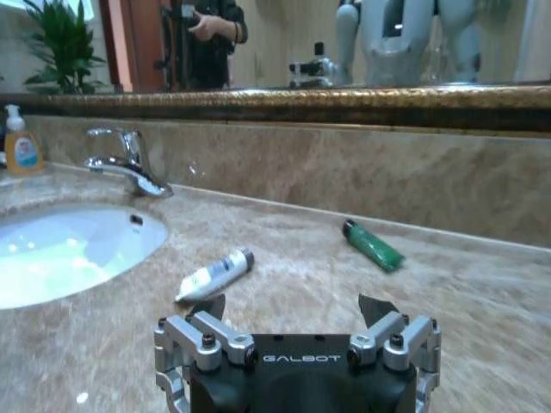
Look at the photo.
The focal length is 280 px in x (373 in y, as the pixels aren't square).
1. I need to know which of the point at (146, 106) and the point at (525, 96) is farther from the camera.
the point at (146, 106)
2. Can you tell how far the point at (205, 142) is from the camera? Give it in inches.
about 26.0 inches
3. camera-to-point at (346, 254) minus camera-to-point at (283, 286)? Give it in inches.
about 2.5 inches
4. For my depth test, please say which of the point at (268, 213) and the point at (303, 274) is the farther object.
the point at (268, 213)
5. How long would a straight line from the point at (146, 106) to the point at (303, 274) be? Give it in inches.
about 22.2 inches
